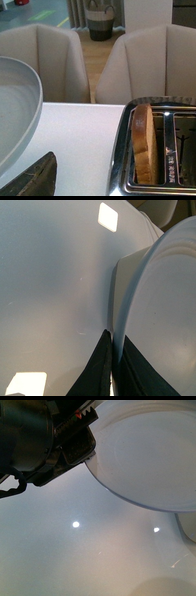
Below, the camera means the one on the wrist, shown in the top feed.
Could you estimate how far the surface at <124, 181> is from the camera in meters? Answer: 0.281 m
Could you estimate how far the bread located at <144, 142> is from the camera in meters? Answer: 0.285 m
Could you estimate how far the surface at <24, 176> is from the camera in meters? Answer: 0.086 m
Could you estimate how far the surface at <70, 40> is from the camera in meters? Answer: 0.947 m
